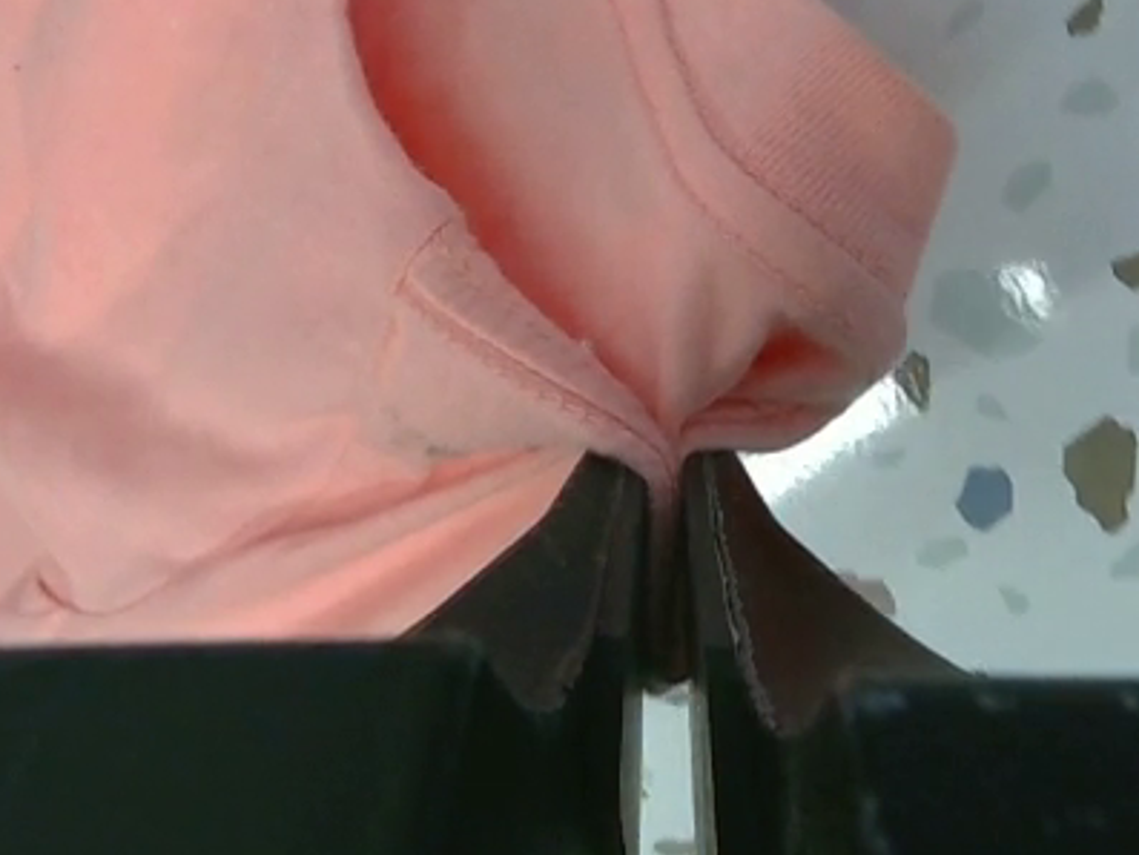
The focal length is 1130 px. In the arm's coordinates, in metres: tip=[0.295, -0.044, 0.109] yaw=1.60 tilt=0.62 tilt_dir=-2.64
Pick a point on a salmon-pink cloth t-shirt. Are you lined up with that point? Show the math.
Salmon-pink cloth t-shirt: pixel (305, 119)
Spot straight below the gripper: (818, 250)
Error right in the picture: about -0.098 m
Error up in the picture: about 0.029 m
Picture right, in the arm's axes = (cos(yaw), sin(yaw)) = (cos(1.60), sin(1.60)) = (-0.029, 1.000)
Picture up, in the arm's axes = (-sin(yaw), cos(yaw)) = (-1.000, -0.029)
Move = error right * picture right + error up * picture up = -0.098 * (-0.029, 1.000) + 0.029 * (-1.000, -0.029) = (-0.026, -0.099) m
New position = tip + move = (0.295, -0.044) + (-0.026, -0.099) = (0.269, -0.143) m
Distance to move = sqrt((-0.026)^2 + (-0.099)^2) = 0.102 m
Lined up (within 0.02 m)? 0.102 >= 0.02, so no
